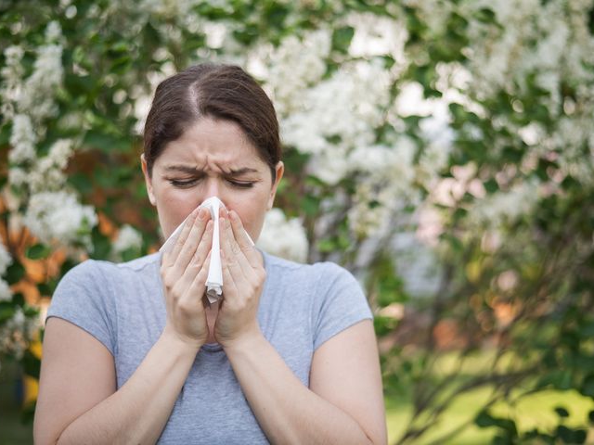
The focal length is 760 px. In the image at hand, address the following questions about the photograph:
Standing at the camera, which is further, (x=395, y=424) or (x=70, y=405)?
(x=395, y=424)

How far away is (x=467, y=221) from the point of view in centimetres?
352

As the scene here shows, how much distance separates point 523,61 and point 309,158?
1.05 meters

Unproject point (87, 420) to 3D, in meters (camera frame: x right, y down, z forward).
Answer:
(-0.45, 0.42, 1.62)

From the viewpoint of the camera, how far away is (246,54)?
3093 millimetres

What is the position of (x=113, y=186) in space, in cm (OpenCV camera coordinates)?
(-69, -13, 284)

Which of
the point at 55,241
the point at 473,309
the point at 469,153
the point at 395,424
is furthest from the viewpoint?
the point at 395,424

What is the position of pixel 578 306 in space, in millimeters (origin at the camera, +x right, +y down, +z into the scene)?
(1306, 389, 3531)

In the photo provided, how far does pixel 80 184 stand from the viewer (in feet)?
8.73

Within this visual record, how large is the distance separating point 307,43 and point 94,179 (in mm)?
977

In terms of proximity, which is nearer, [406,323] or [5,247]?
[5,247]

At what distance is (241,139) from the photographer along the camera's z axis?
1.77 meters

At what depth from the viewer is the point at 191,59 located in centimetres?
299

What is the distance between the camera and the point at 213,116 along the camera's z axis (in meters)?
1.75

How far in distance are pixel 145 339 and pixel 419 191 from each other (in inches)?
66.0

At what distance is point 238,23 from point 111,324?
157 centimetres

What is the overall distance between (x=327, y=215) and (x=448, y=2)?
1040 millimetres

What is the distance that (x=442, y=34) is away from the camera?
10.2 feet

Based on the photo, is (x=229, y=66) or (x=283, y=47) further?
(x=283, y=47)

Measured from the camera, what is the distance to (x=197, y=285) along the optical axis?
5.45ft

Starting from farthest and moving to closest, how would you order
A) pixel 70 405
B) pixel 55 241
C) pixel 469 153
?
1. pixel 469 153
2. pixel 55 241
3. pixel 70 405

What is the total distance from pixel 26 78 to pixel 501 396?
2322mm

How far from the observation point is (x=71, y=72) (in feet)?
8.60
